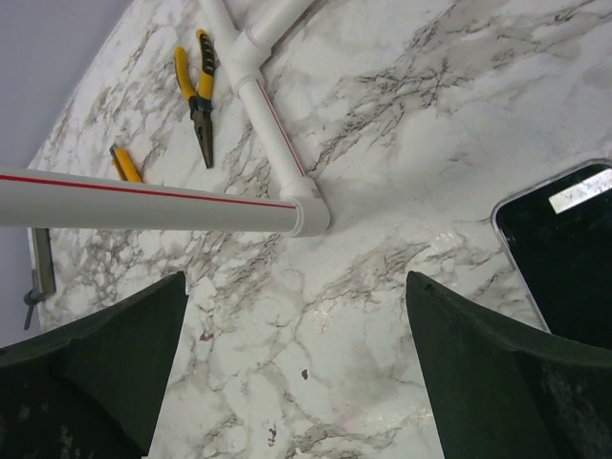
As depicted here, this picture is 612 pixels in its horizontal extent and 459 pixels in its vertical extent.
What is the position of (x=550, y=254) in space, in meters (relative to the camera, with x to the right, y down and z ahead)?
(0.147, 0.014, 0.226)

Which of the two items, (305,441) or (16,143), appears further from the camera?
(16,143)

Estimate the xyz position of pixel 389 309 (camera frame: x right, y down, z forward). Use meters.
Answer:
(0.065, 0.062, 0.301)

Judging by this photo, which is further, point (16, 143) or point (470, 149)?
point (16, 143)

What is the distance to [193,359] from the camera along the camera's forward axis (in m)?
0.453

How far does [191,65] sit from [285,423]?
0.422 metres

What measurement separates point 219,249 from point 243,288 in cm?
5.7

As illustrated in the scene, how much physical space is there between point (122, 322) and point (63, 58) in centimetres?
70.3

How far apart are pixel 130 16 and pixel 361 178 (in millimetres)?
480

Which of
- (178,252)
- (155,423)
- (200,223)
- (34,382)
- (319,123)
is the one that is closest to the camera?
(34,382)

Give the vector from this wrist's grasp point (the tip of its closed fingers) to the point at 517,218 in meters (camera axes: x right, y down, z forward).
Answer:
(0.139, -0.028, 0.088)

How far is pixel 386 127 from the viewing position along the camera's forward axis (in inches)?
11.97

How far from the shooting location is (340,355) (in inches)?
12.91

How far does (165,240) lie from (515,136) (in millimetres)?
413

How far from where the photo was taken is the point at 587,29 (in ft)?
0.738

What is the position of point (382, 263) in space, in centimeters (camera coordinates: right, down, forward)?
(5.9, 2.5, 30.5)

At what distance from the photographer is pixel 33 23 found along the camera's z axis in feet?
1.805

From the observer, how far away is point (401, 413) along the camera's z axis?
0.294m

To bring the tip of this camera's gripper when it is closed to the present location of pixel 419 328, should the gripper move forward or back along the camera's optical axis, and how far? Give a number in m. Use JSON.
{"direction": "back", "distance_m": 0.018}

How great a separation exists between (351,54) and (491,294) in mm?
226

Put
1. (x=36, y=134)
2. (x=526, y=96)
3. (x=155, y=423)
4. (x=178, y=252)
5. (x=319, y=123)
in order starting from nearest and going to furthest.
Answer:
(x=155, y=423), (x=526, y=96), (x=319, y=123), (x=178, y=252), (x=36, y=134)

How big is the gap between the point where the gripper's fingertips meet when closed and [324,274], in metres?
0.192

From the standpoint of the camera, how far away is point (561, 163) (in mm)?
232

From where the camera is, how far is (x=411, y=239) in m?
0.291

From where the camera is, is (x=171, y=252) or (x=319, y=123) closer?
(x=319, y=123)

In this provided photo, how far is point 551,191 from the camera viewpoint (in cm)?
22.7

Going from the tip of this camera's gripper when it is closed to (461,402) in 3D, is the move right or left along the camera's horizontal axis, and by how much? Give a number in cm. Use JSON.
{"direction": "right", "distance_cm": 4.5}
